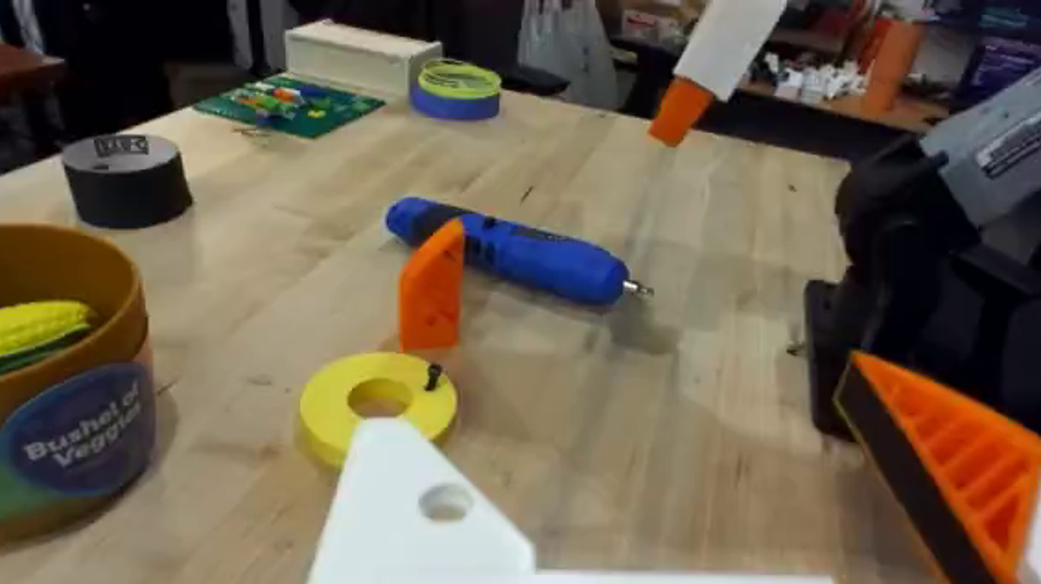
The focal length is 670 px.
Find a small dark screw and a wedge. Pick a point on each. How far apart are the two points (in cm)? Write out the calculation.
Small dark screw: at (433, 376), depth ≈ 39.6 cm
Wedge: at (433, 279), depth ≈ 42.7 cm
Offset across the image ≈ 6.1 cm
Depth offset = 42.7 - 39.6 = 3.1 cm
Straight-line distance = √(offset across the image² + depth offset²) = √(6.1² + 3.1²) = 6.8 cm
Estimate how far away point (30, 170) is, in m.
0.608
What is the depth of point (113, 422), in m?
0.303
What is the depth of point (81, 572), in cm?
29.8
